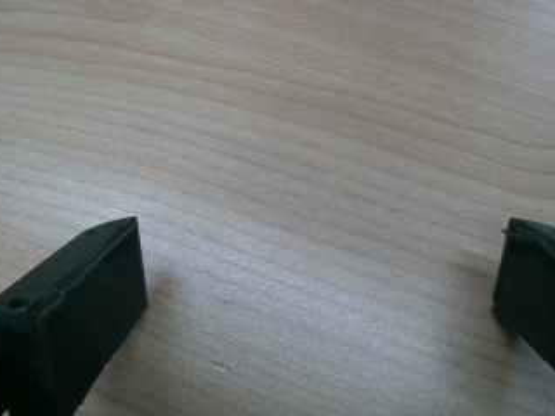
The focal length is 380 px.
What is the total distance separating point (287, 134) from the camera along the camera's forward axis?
12.2 cm

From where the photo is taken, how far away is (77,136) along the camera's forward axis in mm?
124

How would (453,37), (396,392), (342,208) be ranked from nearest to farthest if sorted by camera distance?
(396,392) < (342,208) < (453,37)

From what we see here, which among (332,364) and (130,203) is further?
(130,203)

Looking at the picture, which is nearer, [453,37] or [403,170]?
[403,170]

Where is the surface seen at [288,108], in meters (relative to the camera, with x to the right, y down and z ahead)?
(0.004, -0.033, 0.126)

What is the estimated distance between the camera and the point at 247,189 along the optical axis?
11.4cm

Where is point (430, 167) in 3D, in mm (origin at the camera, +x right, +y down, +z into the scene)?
(48, -13, 116)

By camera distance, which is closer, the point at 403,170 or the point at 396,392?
the point at 396,392

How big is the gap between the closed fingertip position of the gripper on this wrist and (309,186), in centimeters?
1.3

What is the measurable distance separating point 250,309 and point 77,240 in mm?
46

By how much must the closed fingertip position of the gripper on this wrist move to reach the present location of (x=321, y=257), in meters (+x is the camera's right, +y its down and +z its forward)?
(0.001, 0.007, -0.007)

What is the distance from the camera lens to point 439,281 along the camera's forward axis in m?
0.10

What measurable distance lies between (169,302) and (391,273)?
0.06 m

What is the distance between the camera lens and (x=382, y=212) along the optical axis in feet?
0.36

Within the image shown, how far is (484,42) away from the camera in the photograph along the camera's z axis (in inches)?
5.38

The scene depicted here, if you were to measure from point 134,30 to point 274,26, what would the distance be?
0.05 meters

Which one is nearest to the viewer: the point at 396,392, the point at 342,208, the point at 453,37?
the point at 396,392

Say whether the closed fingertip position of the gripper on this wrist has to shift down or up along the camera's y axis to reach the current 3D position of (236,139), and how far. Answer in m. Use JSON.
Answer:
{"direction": "up", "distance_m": 0.028}

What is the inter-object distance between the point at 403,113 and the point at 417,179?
0.081ft

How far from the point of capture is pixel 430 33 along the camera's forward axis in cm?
13.9

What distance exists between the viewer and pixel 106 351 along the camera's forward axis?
0.07 metres

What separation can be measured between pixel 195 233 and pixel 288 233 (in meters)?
0.03

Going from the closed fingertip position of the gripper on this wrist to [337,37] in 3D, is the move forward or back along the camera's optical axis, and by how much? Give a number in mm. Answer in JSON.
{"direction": "forward", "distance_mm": 27}

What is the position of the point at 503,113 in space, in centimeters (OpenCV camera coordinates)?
(7.5, -3.1, 12.3)

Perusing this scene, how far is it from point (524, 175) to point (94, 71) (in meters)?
0.15

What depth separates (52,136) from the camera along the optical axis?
0.408ft
